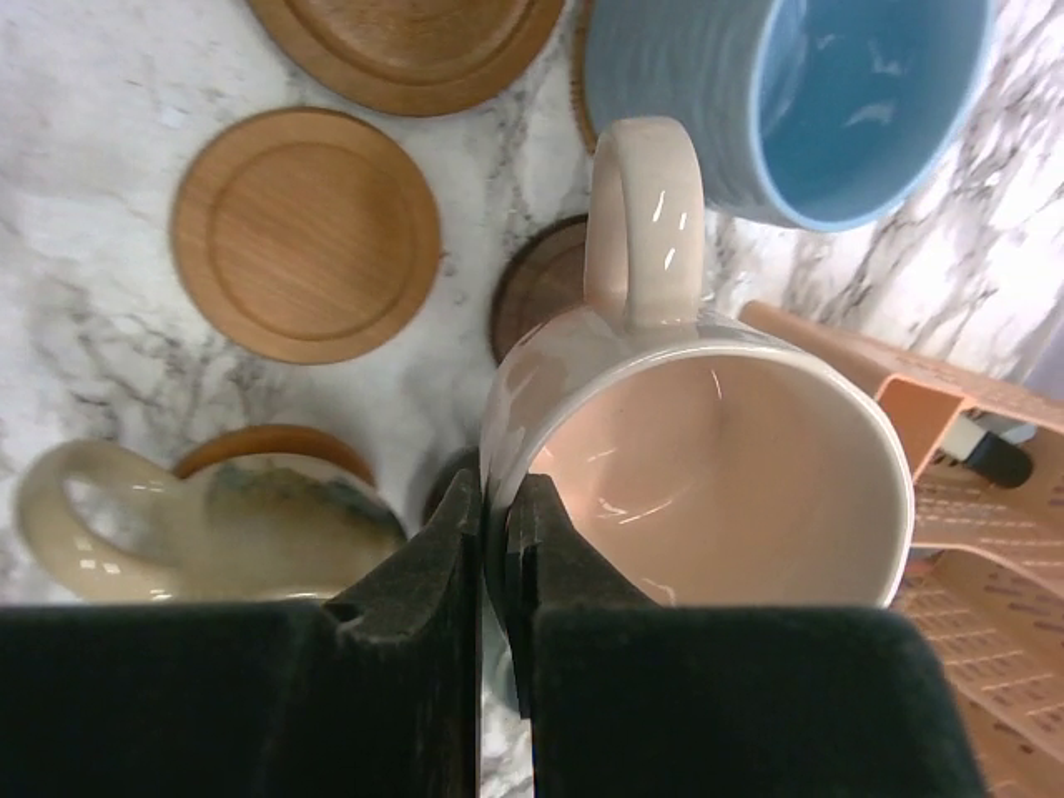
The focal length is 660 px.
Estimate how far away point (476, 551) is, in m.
0.101
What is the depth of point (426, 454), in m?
0.295
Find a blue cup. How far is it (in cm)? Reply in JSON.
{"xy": [818, 107], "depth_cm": 25.1}
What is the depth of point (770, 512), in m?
0.171
